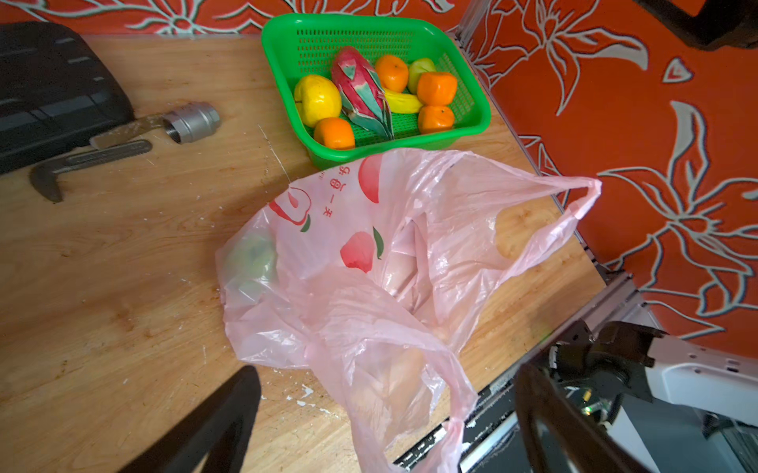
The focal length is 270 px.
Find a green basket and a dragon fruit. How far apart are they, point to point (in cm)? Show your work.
Green basket: pixel (304, 40), depth ≈ 46.1 cm
Dragon fruit: pixel (353, 74), depth ≈ 44.5 cm
Difference in the image plane ≈ 11.0 cm
Depth difference = 46.1 − 44.5 = 1.6 cm
Total distance = √(difference in the image plane² + depth difference²) = √(11.0² + 1.6²) = 11.1 cm
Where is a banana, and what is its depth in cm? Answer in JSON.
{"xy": [404, 102], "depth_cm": 53.8}
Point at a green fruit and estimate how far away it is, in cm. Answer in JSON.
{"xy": [422, 66], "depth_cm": 54.0}
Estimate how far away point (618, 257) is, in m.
0.620
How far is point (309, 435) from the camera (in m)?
0.323
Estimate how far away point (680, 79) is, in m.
0.464
